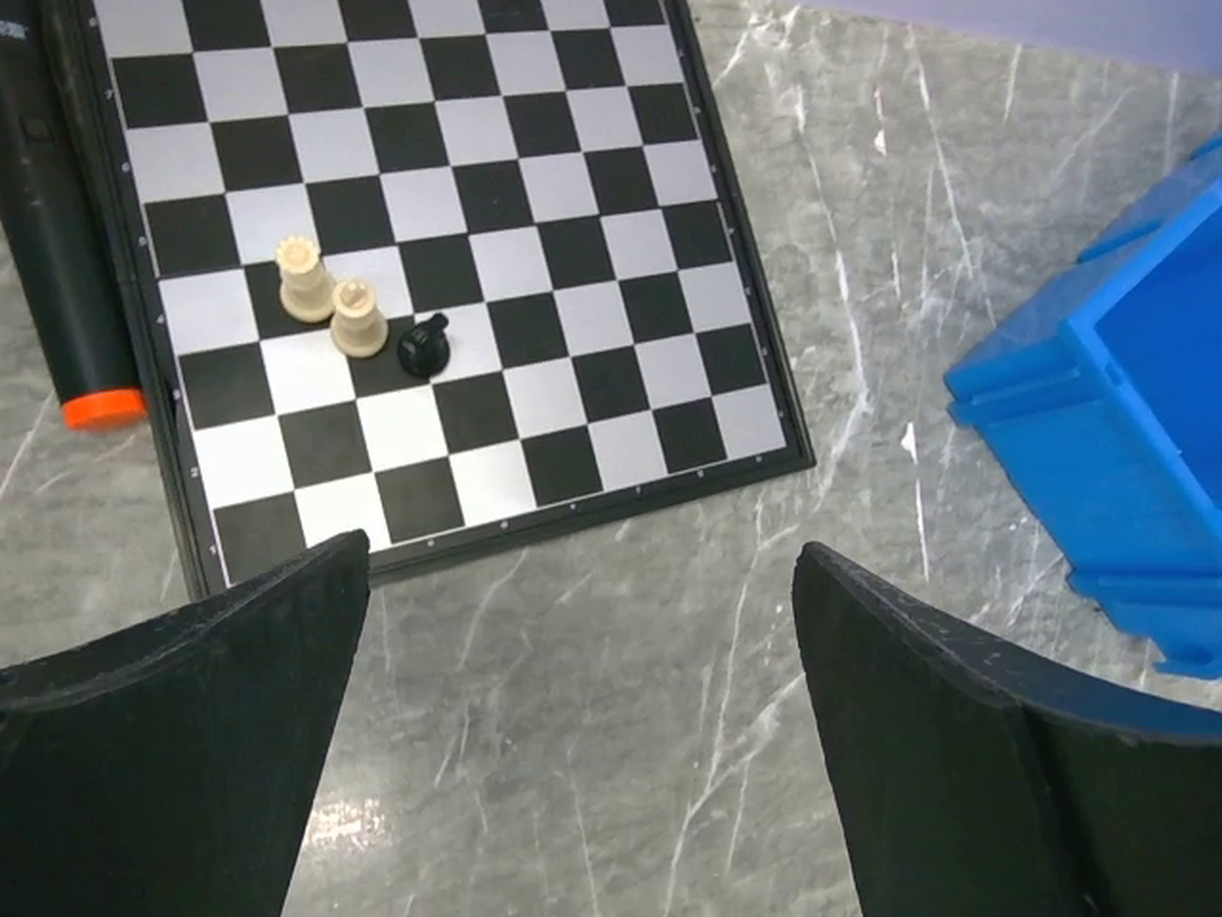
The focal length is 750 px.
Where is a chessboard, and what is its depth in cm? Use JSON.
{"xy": [510, 163], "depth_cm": 38.7}
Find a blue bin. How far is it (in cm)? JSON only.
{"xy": [1093, 390], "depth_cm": 37.1}
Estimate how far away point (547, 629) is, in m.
0.384
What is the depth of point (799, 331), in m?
0.447
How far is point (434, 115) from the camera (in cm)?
37.9
